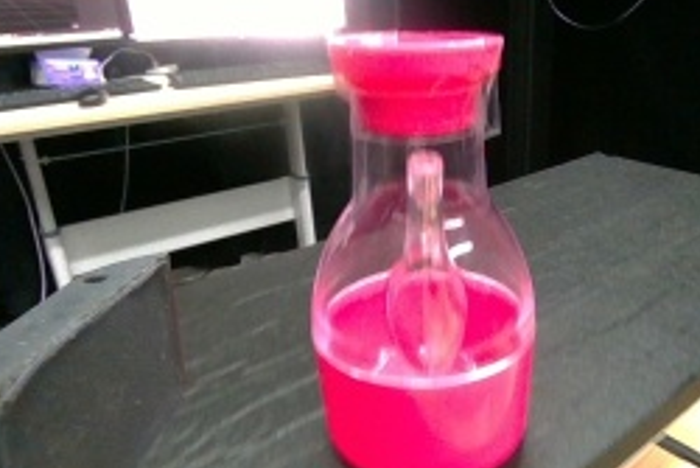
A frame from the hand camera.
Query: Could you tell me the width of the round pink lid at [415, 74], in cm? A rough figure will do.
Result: 2
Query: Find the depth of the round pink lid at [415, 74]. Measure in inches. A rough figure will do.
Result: 5
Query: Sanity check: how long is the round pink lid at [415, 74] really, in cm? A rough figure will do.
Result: 3
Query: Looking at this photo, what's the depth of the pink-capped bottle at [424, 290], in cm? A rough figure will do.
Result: 15
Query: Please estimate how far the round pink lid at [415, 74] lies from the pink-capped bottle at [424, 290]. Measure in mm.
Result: 52
